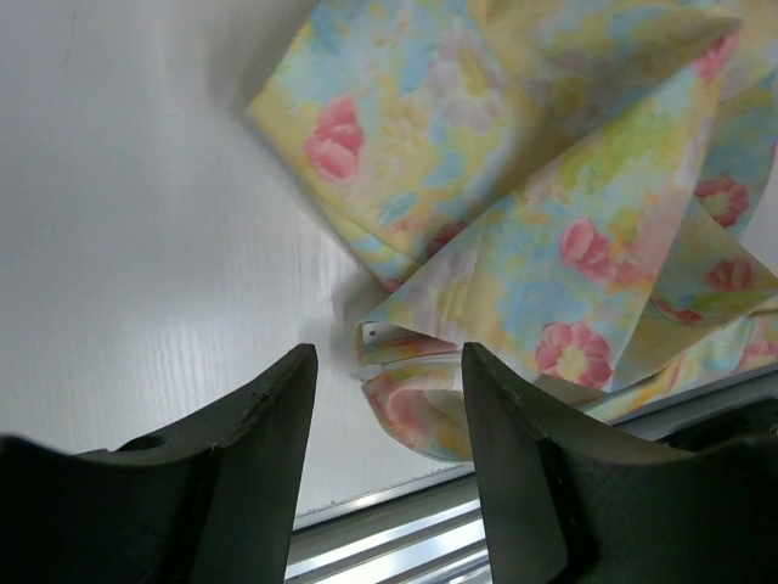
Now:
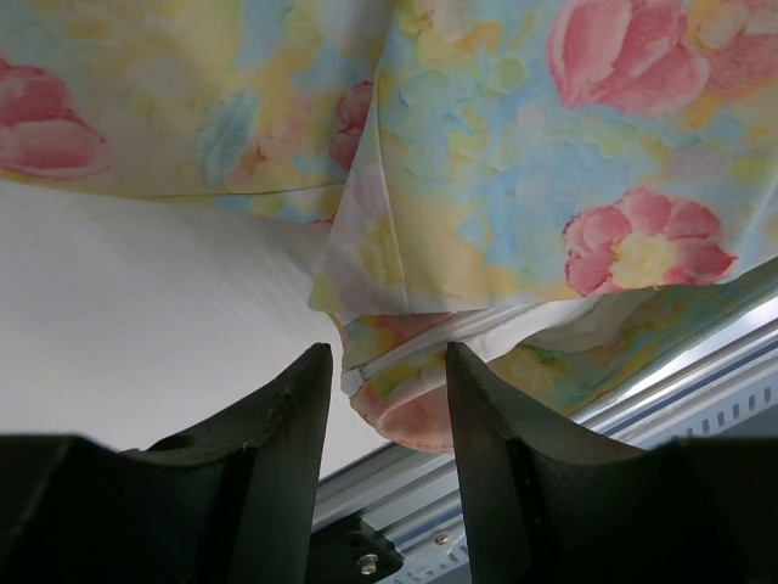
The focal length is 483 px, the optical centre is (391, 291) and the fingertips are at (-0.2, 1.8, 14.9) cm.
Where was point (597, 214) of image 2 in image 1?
[561, 327]
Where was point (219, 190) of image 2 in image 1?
[376, 231]
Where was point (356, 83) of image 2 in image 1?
[459, 220]
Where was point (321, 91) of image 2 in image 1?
[442, 215]
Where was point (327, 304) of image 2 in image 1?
[398, 319]
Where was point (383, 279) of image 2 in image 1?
[446, 315]
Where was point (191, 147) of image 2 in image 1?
[381, 202]
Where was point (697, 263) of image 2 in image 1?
[594, 373]
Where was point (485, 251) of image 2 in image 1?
[503, 320]
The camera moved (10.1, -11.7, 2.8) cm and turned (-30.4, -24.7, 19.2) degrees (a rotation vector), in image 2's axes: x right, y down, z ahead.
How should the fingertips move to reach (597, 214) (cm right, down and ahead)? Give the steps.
Match in image 1: (561, 327)
Lens distortion: small
With the camera's turn undone = (561, 327) rotated by (30.4, 24.7, -19.2) degrees = (872, -129)
Disparity in y = -129 - 214 = -343 px
Pixels from centre = -129 - 291 = -420 px
Depth = (focal length * move down - pixels from centre * move ahead) / disparity = (483 * (-11.7) - (-420) * 2.8) / (-343) = (-5651.1 - (-1176)) / (-343) = -4475.1 / (-343) = 13.0 cm
Right of the camera = (x - centre x) * depth / focal length = (597 - 391) * 13.0 / 483 = 5.5 cm
Down from the camera = (y - centre y) * depth / focal length = (214 - 291) * 13.0 / 483 = -2.1 cm
From the fingertips = (right, down, depth) - fingertips = (5.5, -2.1, 13.0) - (-0.2, 1.8, 14.9) = (5.7, -3.9, -1.9) cm
Between the fingers? no
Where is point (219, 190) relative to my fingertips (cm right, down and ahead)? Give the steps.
Match in image 1: (376, 231)
Lens distortion: small
With the camera's turn undone = (376, 231) rotated by (30.4, 24.7, -19.2) degrees = (540, -129)
Disparity in x = 540 - 219 = 321 px
Pixels from centre = 540 - 391 = 149 px
Depth = (focal length * move right - pixels from centre * move ahead) / disparity = (483 * 10.1 - 149 * 2.8) / 321 = (4878.3 - 417.2) / 321 = 4461.1 / 321 = 13.9 cm
Right of the camera = (x - centre x) * depth / focal length = (219 - 391) * 13.9 / 483 = -4.9 cm
Down from the camera = (y - centre y) * depth / focal length = (190 - 291) * 13.9 / 483 = -2.9 cm
From the fingertips = (right, down, depth) - fingertips = (-4.9, -2.9, 13.9) - (-0.2, 1.8, 14.9) = (-4.7, -4.7, -1.0) cm
Between the fingers? no
